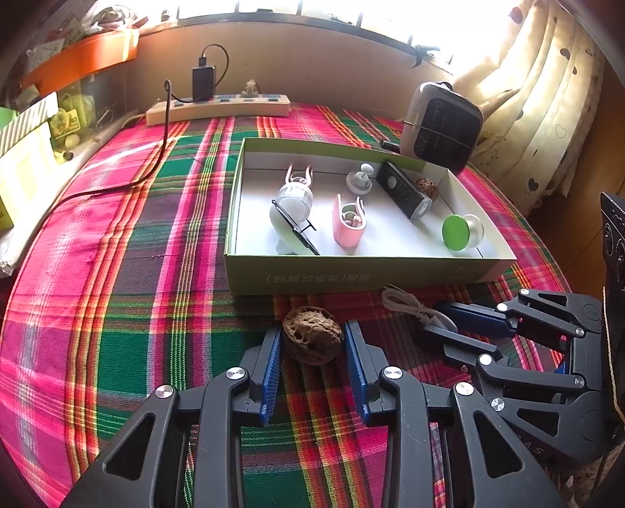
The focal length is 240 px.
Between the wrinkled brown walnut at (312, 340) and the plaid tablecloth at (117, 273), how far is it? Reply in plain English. Measured point to point, the plaid tablecloth at (117, 273) and the wrinkled brown walnut at (312, 340) are 5.5 inches apart.
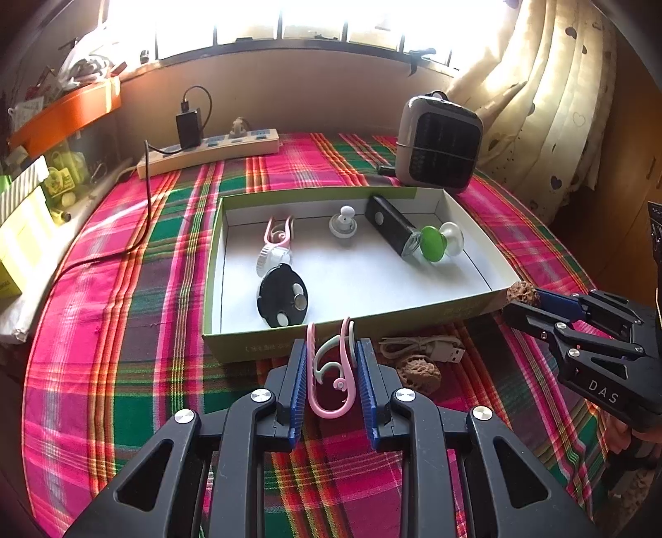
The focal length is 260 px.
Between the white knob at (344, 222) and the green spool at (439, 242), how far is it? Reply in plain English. Measured point to point, the green spool at (439, 242) and the white knob at (344, 222) are 3.4 inches apart.
